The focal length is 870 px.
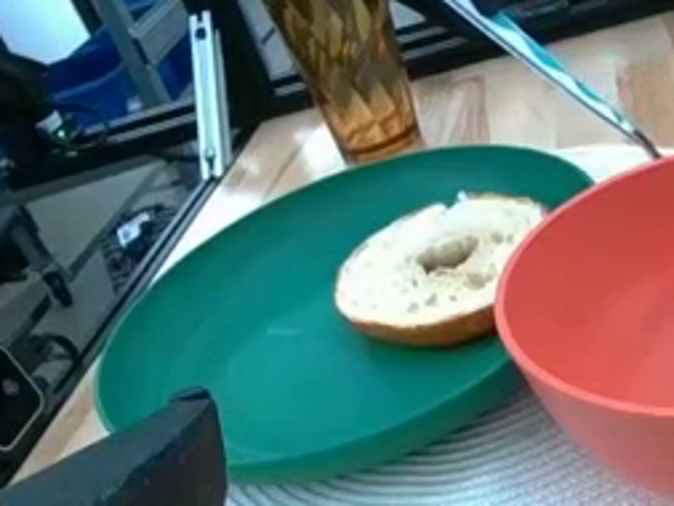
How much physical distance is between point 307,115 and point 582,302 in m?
0.515

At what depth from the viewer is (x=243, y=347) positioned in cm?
45.5

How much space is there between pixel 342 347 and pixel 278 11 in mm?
297

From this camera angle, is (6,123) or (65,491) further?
(6,123)

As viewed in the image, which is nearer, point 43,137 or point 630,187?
point 630,187

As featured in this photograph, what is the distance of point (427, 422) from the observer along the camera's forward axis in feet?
1.019

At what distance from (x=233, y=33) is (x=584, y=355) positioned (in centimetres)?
56.6

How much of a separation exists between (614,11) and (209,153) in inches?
14.07

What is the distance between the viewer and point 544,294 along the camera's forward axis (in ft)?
0.978

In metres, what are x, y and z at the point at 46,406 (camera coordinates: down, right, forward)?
(0.084, -0.155, 0.486)

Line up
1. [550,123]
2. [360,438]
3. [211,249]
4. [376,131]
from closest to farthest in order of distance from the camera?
[360,438]
[211,249]
[550,123]
[376,131]

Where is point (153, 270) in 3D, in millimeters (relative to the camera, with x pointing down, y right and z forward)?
(13, -124, 614)

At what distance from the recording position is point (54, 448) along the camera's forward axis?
46.1 centimetres

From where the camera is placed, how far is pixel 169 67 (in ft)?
8.991

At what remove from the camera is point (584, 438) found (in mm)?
247

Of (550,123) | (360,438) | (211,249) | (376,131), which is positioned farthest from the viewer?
(376,131)

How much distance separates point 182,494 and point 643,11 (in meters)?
0.698

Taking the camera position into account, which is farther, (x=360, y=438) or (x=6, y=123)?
(x=6, y=123)

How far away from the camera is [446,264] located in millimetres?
423

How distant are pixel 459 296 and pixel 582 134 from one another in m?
0.219

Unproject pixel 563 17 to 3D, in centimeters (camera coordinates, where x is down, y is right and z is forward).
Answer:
(-19.8, 19.2, 71.7)

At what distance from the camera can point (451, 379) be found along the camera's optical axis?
0.365 metres

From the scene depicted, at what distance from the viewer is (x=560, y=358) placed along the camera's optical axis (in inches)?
11.54
